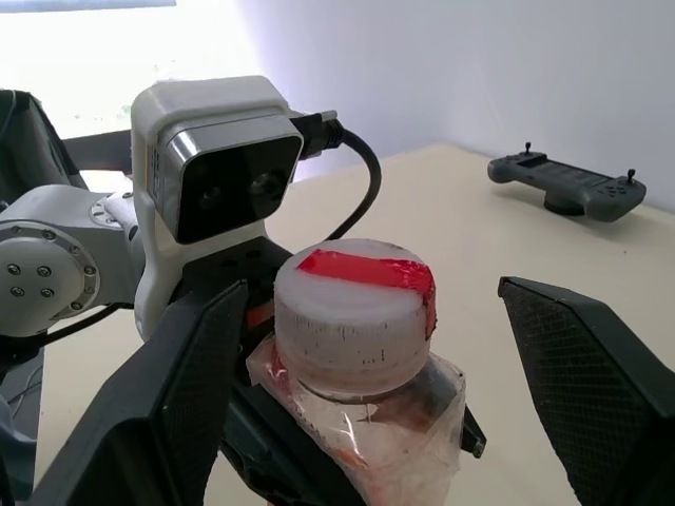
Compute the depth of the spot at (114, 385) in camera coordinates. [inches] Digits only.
2.4
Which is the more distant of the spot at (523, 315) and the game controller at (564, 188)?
game controller at (564, 188)
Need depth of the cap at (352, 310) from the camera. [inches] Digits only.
3.6
